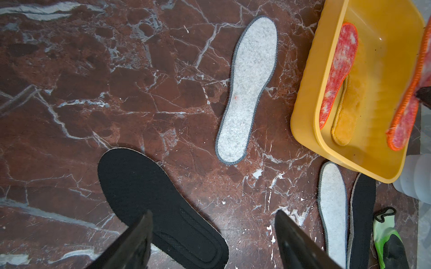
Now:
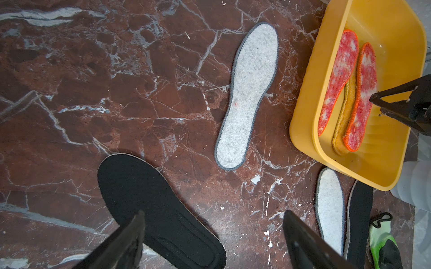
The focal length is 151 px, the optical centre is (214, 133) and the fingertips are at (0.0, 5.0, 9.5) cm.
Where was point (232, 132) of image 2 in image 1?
[232, 126]
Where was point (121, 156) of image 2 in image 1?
[121, 150]
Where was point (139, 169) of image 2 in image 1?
[139, 163]
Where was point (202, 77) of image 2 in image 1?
[202, 70]
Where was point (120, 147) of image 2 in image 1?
[120, 141]
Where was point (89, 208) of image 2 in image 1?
[90, 203]
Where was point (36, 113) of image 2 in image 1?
[35, 107]
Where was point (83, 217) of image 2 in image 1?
[83, 212]
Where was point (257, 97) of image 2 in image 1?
[257, 90]
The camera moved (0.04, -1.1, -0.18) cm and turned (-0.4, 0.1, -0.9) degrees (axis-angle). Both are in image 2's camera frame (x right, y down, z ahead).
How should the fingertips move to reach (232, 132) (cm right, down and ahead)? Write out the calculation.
In image 1: (232, 126)
Lens distortion: small
Without the rotation = (232, 126) rotated by (0.4, -0.1, 0.9) degrees = (232, 125)
Shift in y = 125 - 132 = -7 px, too small to triangulate
Estimated depth ~ 25.7 cm
Right of the camera ~ 2.9 cm
Down from the camera ~ -0.2 cm
From the fingertips = (right, down, depth) - fingertips = (2.9, -0.2, 25.7) - (0.0, 5.0, 9.5) = (2.9, -5.2, 16.2) cm
If I closed now, would that point be between the fingertips? no
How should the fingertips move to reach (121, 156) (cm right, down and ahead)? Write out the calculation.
In image 1: (121, 150)
Lens distortion: small
Without the rotation = (121, 150) rotated by (0.4, -0.1, 0.9) degrees = (120, 147)
Shift in y = 147 - 156 = -9 px, too small to triangulate
Estimated depth ~ 20.6 cm
Right of the camera ~ -12.7 cm
Down from the camera ~ 2.9 cm
From the fingertips = (right, down, depth) - fingertips = (-12.7, 2.9, 20.6) - (0.0, 5.0, 9.5) = (-12.7, -2.1, 11.1) cm
If I closed now, would that point be between the fingertips? no
